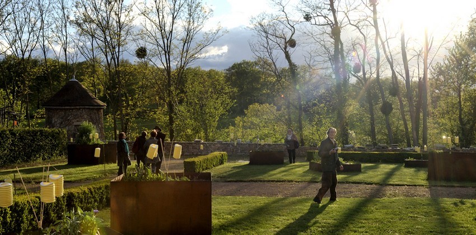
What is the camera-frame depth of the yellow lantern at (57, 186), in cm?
452.7
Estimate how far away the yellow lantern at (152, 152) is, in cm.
594.9
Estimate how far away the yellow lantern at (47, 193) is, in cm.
427.3
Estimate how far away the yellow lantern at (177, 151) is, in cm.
649.2
